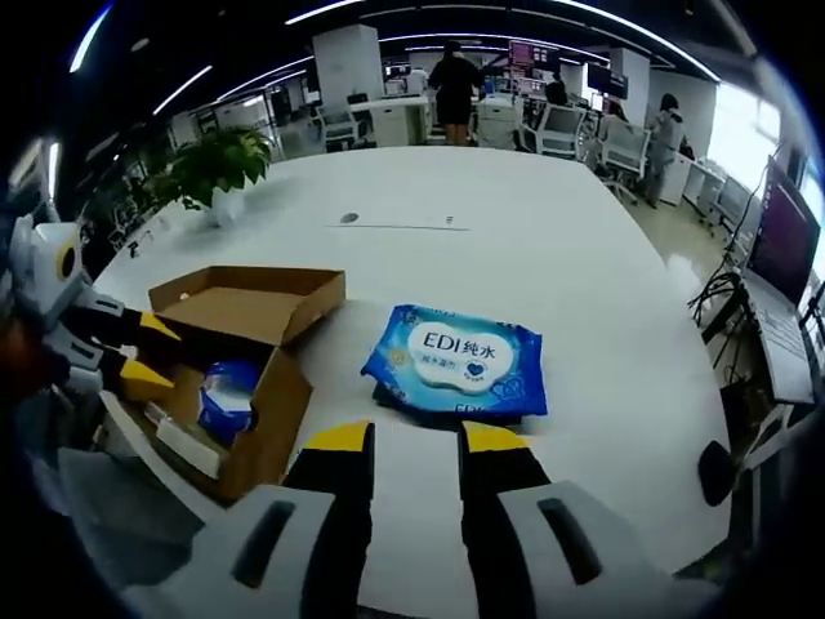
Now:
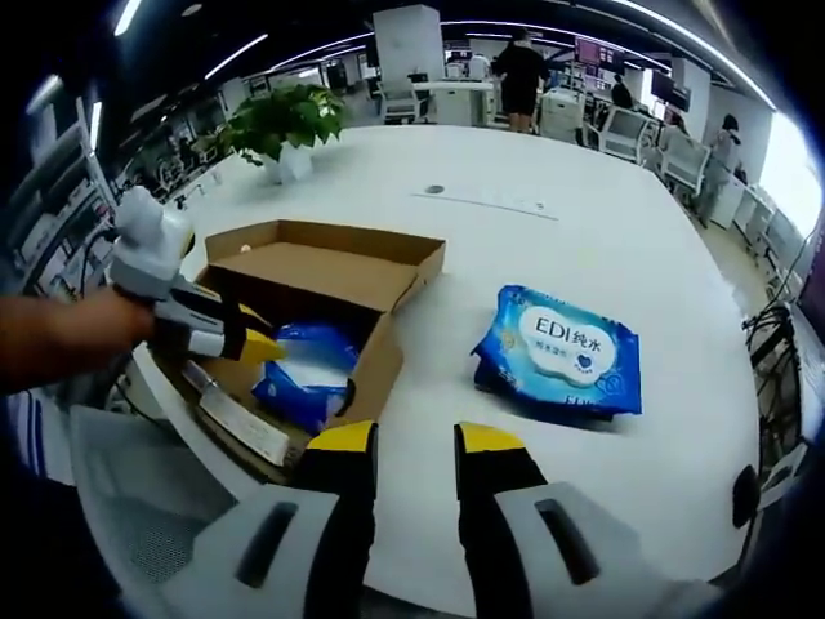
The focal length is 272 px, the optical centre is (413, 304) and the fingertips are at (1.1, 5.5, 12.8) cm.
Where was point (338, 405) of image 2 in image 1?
[246, 428]
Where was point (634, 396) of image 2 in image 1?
[538, 397]
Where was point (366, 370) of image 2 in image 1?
[265, 395]
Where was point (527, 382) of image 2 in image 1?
[417, 395]
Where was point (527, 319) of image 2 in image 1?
[416, 335]
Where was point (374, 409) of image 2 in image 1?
[286, 428]
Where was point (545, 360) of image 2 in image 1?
[432, 373]
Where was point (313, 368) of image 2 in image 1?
[237, 397]
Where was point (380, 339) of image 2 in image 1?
[275, 370]
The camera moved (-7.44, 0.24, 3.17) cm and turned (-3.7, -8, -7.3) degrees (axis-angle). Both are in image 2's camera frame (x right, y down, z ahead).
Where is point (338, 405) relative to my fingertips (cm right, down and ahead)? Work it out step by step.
Same point in image 1: (246, 428)
Lens distortion: too large to triangulate
Estimated depth ≈ 19.8 cm
Right of the camera ≈ -5.9 cm
Down from the camera ≈ 7.9 cm
From the fingertips = (right, down, depth) − fingertips = (-5.9, 7.9, 19.8) − (1.1, 5.5, 12.8) = (-7.0, 2.4, 7.0) cm
Would the fingertips close on that exact spot? no
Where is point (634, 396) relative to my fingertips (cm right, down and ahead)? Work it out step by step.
Same point in image 1: (538, 397)
Lens distortion: too large to triangulate
Estimated depth ≈ 18.5 cm
Right of the camera ≈ 21.3 cm
Down from the camera ≈ 8.8 cm
From the fingertips = (right, down, depth) − fingertips = (21.3, 8.8, 18.5) − (1.1, 5.5, 12.8) = (20.2, 3.3, 5.7) cm
Would the fingertips close on that exact spot? no
